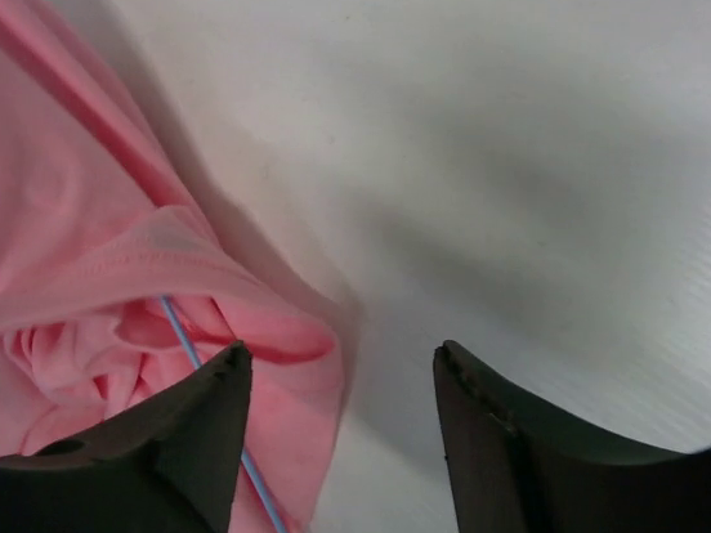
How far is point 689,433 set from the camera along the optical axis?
0.157 m

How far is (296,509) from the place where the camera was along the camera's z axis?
23.8cm

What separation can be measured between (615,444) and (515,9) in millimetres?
149

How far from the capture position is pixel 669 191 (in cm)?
15.3

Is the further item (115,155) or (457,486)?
(115,155)

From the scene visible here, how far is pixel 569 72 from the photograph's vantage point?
0.164m

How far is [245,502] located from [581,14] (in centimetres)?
24.1

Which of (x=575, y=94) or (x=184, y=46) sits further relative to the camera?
(x=184, y=46)

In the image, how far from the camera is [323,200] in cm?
21.6

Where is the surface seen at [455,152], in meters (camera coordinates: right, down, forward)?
(0.036, -0.041, 0.185)

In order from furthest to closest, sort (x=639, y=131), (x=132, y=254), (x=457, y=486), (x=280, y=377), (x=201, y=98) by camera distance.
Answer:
1. (x=201, y=98)
2. (x=280, y=377)
3. (x=132, y=254)
4. (x=639, y=131)
5. (x=457, y=486)

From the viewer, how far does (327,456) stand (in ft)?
0.748

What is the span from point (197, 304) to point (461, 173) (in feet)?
0.404

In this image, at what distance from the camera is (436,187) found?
19.0 cm

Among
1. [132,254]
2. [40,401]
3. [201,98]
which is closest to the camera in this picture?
[132,254]

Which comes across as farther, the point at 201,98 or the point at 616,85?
the point at 201,98

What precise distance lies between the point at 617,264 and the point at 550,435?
10.3cm

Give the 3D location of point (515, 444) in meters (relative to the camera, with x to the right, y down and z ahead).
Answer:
(0.024, 0.027, 0.077)

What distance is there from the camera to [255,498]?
23.8 cm

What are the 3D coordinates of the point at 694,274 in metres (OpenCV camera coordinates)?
(0.102, 0.003, 0.152)

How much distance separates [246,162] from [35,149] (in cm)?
8.6

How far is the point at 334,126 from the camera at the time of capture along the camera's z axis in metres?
0.210

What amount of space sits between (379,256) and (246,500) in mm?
135
